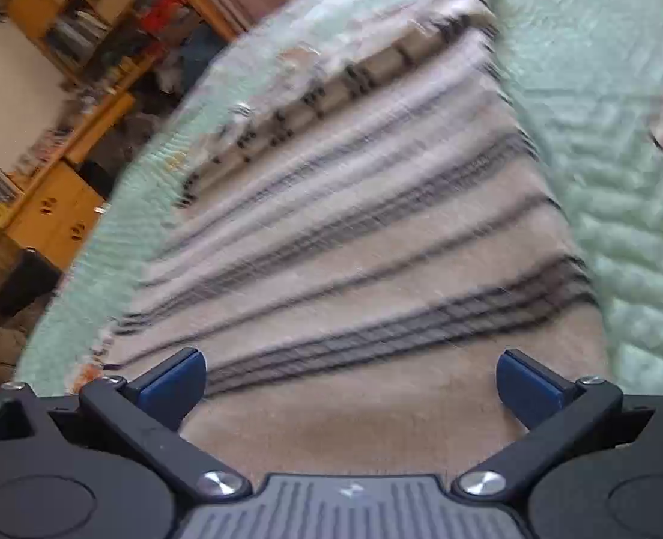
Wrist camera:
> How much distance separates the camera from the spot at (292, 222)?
11.9 inches
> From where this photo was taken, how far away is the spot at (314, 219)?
11.3 inches
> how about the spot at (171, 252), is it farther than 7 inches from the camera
Yes
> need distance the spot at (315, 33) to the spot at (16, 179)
68.5 inches
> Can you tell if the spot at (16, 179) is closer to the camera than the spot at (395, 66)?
No
